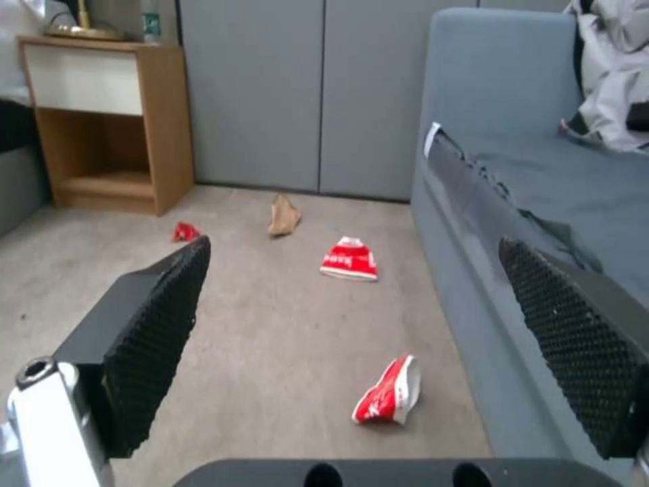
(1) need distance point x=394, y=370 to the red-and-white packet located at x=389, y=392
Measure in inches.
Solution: In the real scene, point x=394, y=370 and the red-and-white packet located at x=389, y=392 are separated by 2.0 in, point to point.
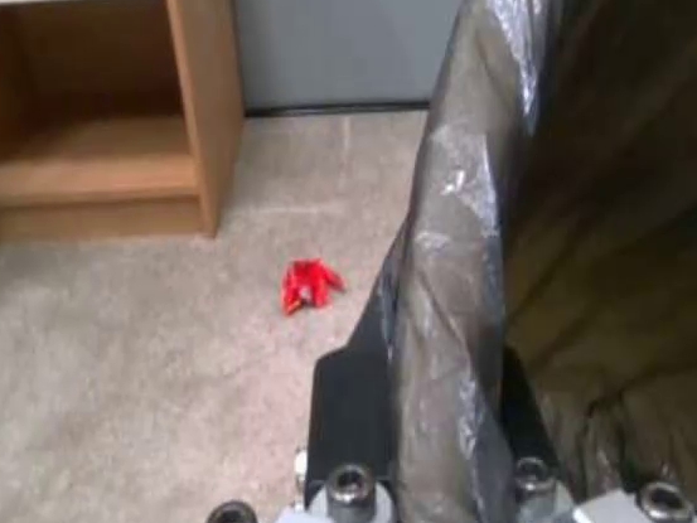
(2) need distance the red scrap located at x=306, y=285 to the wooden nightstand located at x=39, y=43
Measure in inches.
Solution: In the real scene, the red scrap located at x=306, y=285 and the wooden nightstand located at x=39, y=43 are separated by 27.0 in, point to point.
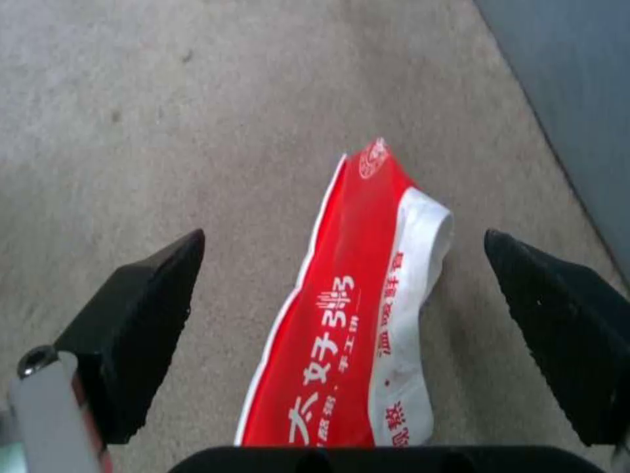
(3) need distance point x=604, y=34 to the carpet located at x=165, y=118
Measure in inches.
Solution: In the real scene, point x=604, y=34 and the carpet located at x=165, y=118 are separated by 11.9 in, point to point.
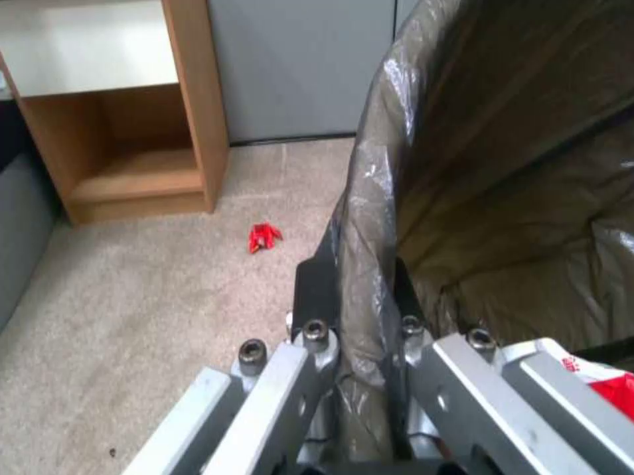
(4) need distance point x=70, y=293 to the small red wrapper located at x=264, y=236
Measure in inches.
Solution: In the real scene, point x=70, y=293 and the small red wrapper located at x=264, y=236 are separated by 18.1 in, point to point.
